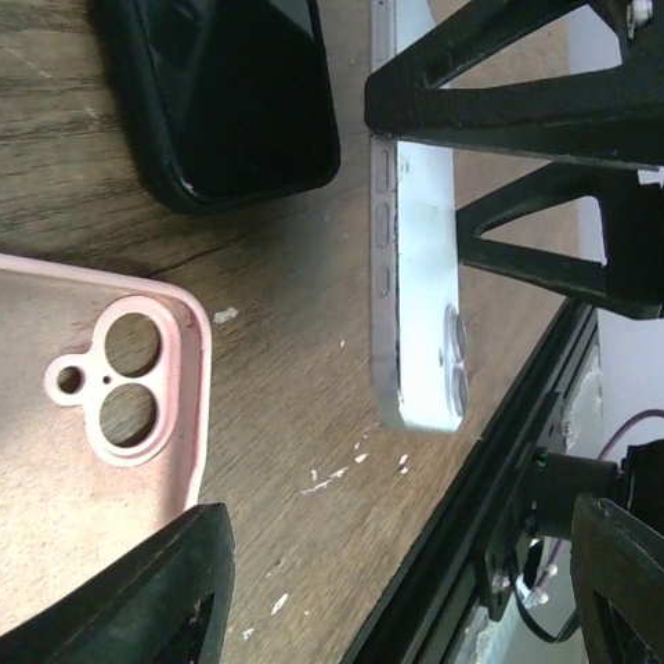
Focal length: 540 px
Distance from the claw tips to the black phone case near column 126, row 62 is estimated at 12.2 cm.
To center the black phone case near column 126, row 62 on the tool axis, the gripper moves 6.4 cm left and 7.7 cm up.
